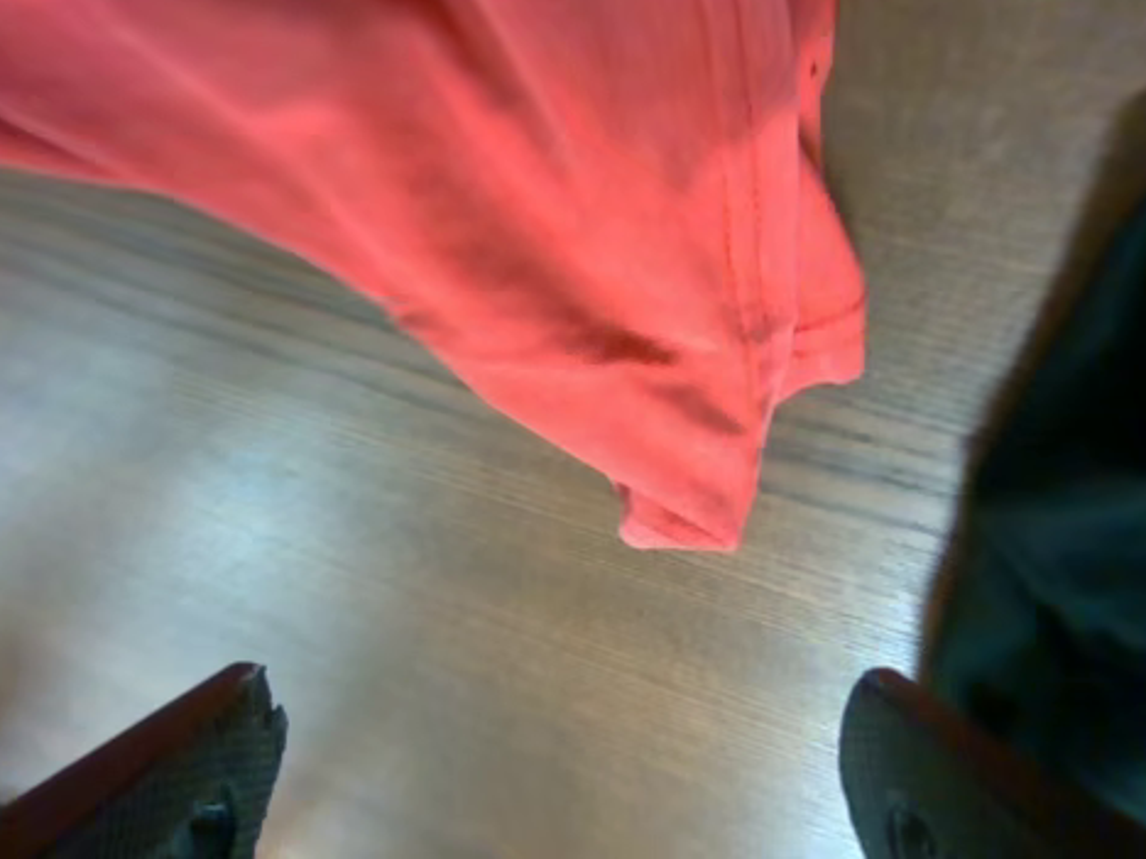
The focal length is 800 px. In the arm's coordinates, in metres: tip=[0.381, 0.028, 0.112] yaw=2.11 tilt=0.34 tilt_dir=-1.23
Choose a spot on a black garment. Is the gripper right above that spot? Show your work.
Black garment: pixel (1144, 637)
Where the gripper would land: (710, 411)
Gap right in the picture ≈ 0.095 m
Gap up in the picture ≈ -0.035 m
Picture right, in the arm's axes = (cos(yaw), sin(yaw)) = (cos(2.11), sin(2.11)) = (-0.513, 0.858)
Picture up, in the arm's axes = (-sin(yaw), cos(yaw)) = (-0.858, -0.513)
Move = gap right * picture right + gap up * picture up = 0.095 * (-0.513, 0.858) + (-0.035) * (-0.858, -0.513) = (-0.019, 0.099) m
Target = tip + move = (0.381, 0.028) + (-0.019, 0.099) = (0.362, 0.127) m
Distance to move = sqrt((-0.019)^2 + 0.099^2) = 0.101 m
Lined up (within 0.02 m)? 0.101 >= 0.02, so no
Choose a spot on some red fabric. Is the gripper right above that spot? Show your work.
Red fabric: pixel (520, 145)
Where the gripper would land: (710, 411)
Gap right in the picture ≈ -0.047 m
Gap up in the picture ≈ 0.061 m
Picture right, in the arm's axes = (cos(yaw), sin(yaw)) = (cos(2.11), sin(2.11)) = (-0.513, 0.858)
Picture up, in the arm's axes = (-sin(yaw), cos(yaw)) = (-0.858, -0.513)
Move = gap right * picture right + gap up * picture up = -0.047 * (-0.513, 0.858) + 0.061 * (-0.858, -0.513) = (-0.028, -0.072) m
Target = tip + move = (0.381, 0.028) + (-0.028, -0.072) = (0.353, -0.044) m
Distance to move = sqrt((-0.028)^2 + (-0.072)^2) = 0.077 m
Lined up (within 0.02 m)? 0.077 >= 0.02, so no
